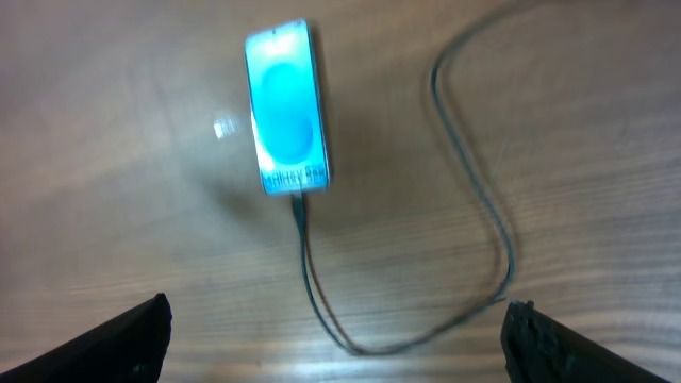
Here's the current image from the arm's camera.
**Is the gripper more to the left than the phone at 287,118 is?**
Nope.

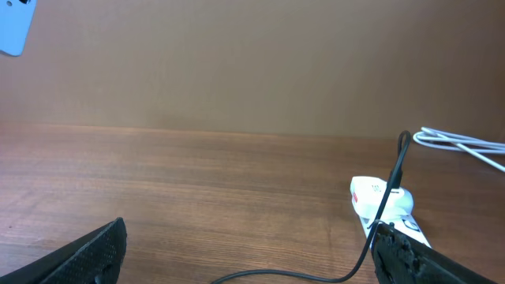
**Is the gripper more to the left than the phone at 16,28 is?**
Nope.

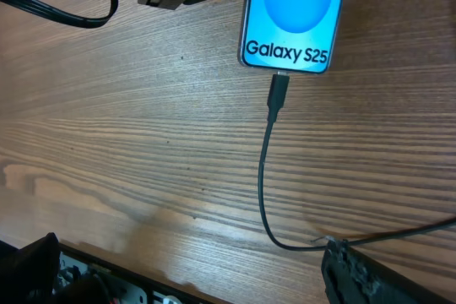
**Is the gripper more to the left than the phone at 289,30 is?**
Yep.

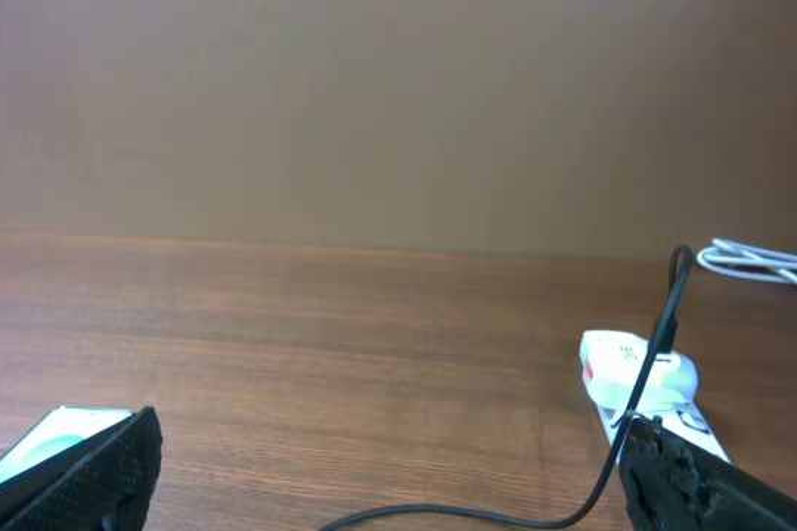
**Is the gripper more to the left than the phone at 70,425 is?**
Nope.

